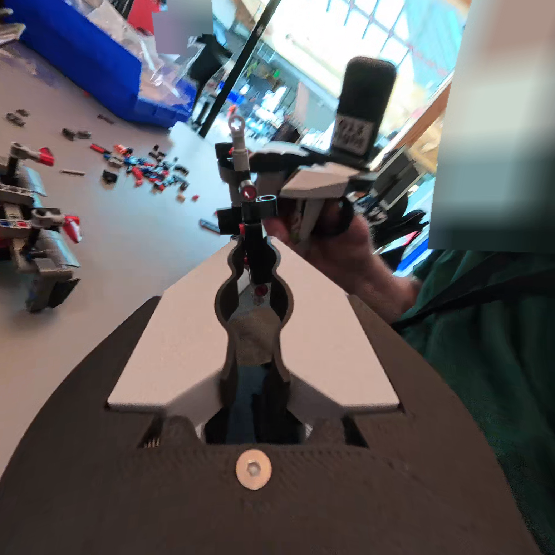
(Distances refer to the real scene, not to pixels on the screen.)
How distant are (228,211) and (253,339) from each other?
0.517ft

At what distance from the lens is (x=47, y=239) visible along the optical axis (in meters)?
0.164

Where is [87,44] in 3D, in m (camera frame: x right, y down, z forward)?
(-0.317, -0.387, 0.444)

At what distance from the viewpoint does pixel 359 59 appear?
245 mm

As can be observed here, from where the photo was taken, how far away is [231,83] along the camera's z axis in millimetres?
1506

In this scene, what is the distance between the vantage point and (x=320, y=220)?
0.261 meters

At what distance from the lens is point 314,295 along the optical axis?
96 mm

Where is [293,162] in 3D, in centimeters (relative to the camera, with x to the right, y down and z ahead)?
(1.2, -9.6, 24.0)

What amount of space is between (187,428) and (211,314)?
0.035 metres

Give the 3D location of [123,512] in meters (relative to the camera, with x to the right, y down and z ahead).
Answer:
(-0.024, 0.036, 0.043)

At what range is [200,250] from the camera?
333 mm

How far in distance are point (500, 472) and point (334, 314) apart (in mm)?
47

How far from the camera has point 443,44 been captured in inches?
163.45

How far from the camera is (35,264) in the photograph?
15.0cm

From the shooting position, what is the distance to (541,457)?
0.630 ft

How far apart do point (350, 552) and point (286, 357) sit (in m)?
0.038

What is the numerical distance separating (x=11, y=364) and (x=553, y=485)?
307 millimetres
